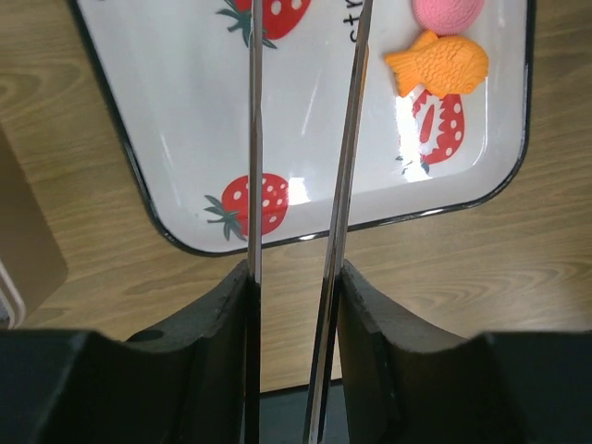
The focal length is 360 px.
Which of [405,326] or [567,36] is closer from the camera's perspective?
[405,326]

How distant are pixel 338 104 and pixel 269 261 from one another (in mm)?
130

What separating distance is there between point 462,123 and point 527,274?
0.151 meters

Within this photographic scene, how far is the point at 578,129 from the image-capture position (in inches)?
10.23

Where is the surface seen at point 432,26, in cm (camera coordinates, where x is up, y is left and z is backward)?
(12.1, -8.1, -21.9)

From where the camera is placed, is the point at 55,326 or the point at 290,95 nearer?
the point at 290,95

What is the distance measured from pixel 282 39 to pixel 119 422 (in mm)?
229

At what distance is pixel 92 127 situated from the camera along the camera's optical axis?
24.2 cm

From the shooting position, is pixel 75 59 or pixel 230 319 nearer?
pixel 230 319

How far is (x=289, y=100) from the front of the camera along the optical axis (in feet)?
0.784

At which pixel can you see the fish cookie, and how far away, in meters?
(440, 63), 0.219 meters

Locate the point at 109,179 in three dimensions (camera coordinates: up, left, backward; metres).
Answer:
(0.032, 0.136, -0.257)

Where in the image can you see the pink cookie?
(447, 10)

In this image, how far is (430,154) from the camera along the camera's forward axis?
0.843ft

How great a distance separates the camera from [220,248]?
0.865 ft

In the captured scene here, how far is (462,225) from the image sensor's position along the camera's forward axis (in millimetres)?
285

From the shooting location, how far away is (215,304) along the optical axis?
0.096 meters

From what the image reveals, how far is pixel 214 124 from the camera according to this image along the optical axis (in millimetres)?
242

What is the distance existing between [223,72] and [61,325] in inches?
9.77
